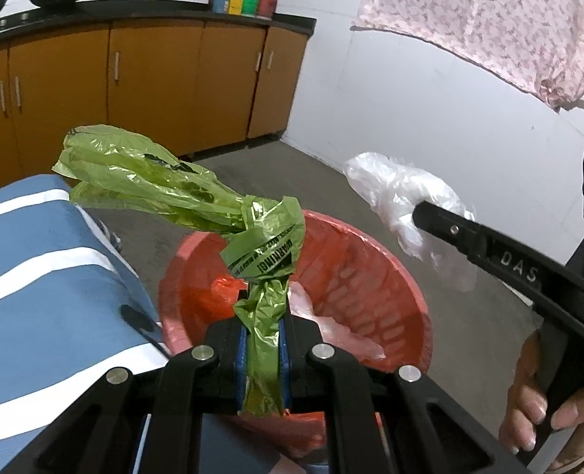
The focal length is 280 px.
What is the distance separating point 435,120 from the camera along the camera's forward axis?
1.18 m

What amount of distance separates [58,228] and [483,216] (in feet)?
5.26

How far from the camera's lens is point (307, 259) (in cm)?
39.6

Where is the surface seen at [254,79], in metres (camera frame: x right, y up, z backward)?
(-0.176, 0.808, -1.262)

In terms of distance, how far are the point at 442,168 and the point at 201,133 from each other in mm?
1223

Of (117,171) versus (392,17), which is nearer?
(117,171)

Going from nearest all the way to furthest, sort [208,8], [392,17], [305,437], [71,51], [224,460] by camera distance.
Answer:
[224,460]
[305,437]
[71,51]
[392,17]
[208,8]

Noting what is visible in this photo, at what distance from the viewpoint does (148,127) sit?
978mm

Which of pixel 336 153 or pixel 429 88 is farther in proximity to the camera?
pixel 336 153

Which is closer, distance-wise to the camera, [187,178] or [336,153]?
[187,178]

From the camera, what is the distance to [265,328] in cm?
8.8

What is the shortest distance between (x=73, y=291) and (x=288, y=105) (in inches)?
65.40

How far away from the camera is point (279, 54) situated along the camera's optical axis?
4.162 ft

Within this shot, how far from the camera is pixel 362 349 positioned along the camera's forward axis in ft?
1.04

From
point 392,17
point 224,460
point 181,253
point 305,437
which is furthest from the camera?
point 392,17

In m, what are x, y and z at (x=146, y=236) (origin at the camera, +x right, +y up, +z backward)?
(-0.510, -0.001, -0.891)

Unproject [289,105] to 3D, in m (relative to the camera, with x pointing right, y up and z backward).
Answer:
(-0.001, 0.815, -1.600)

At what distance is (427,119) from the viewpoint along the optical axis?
47.14 inches

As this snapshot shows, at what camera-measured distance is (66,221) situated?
9.43 inches

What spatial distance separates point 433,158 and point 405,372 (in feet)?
4.79

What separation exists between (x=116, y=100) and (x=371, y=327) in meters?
1.07

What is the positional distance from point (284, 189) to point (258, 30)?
2.674 ft

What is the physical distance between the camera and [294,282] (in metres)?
0.41
